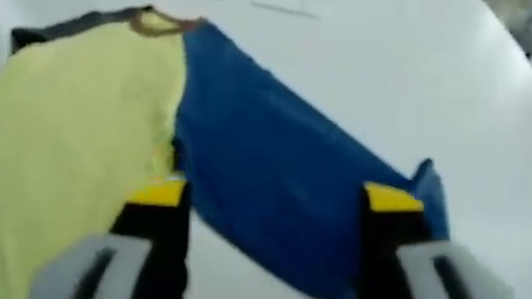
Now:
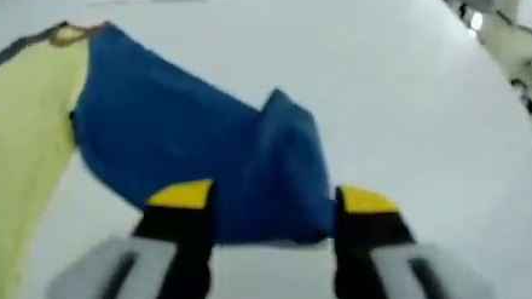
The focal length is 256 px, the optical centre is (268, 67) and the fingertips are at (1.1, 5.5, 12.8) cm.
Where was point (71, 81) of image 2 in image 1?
[166, 84]
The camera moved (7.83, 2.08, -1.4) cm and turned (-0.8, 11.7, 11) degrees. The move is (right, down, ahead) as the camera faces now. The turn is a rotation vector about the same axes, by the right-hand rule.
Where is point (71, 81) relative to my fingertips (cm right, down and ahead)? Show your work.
Same point in image 1: (166, 84)
Lens distortion: too large to triangulate
Depth by eye ≈ 21.9 cm
Right of the camera ≈ -21.5 cm
Down from the camera ≈ 1.5 cm
From the fingertips = (right, down, depth) - fingertips = (-21.5, 1.5, 21.9) - (1.1, 5.5, 12.8) = (-22.6, -4.0, 9.1) cm
Would closing now pinch that exact spot? no
